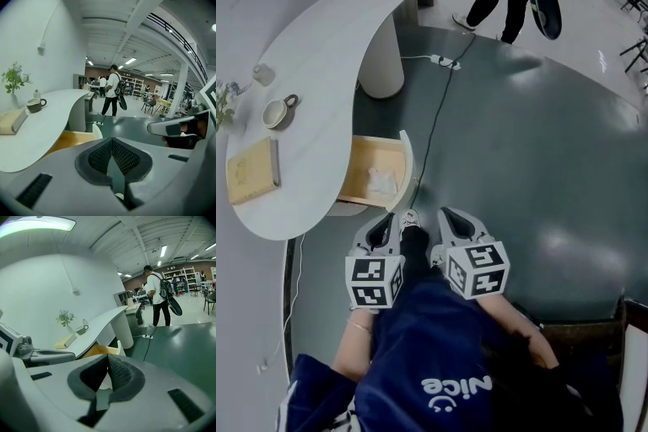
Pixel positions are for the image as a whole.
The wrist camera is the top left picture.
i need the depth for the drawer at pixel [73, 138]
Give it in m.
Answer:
Close to 0.39 m.
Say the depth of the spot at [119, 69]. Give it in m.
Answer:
4.96 m or so.
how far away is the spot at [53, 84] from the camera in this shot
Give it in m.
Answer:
Depth: 0.74 m.
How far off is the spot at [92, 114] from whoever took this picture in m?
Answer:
Approximately 1.76 m.
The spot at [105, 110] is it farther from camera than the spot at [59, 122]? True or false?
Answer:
True
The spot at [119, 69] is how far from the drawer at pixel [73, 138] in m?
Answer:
I'd say 5.97 m.
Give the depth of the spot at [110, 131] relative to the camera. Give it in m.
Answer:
About 1.25 m from the camera.
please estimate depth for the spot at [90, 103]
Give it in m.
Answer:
It's about 2.34 m away.
